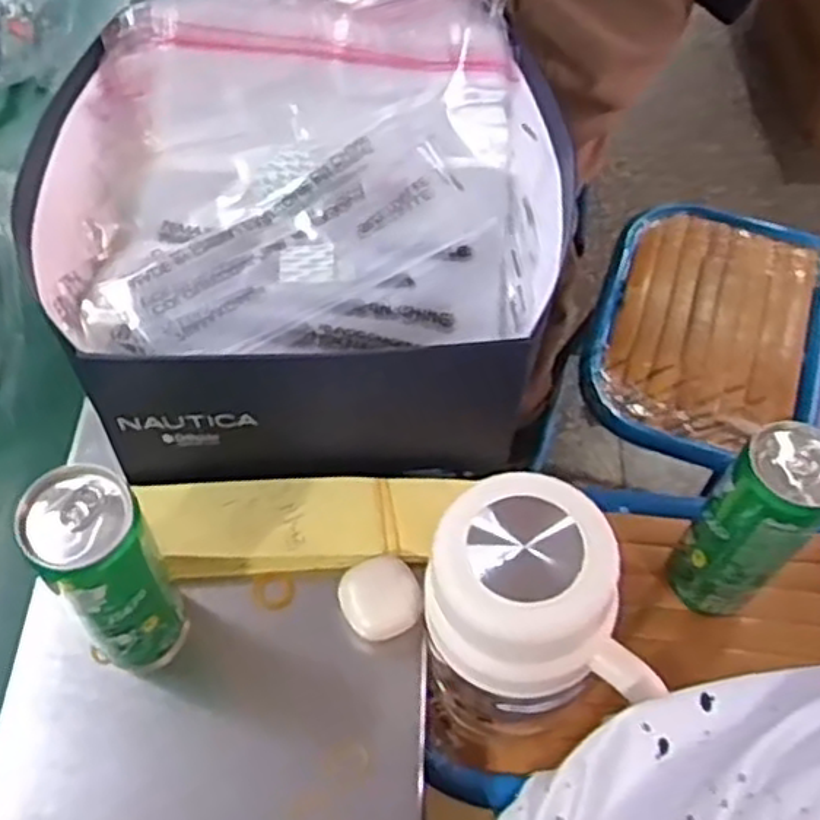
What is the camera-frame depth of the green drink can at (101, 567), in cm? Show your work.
Opposite edges: (40, 476), (172, 659)
True size across the view ~ 12.1 cm
Apparent size = sqrt((172 - 40)**2 + (659 - 476)**2) = 226 px
Focal length ~ 890 px
Distance = focal length * true size / apparent size = 890 * 12.1 / 226 = 47.7 cm
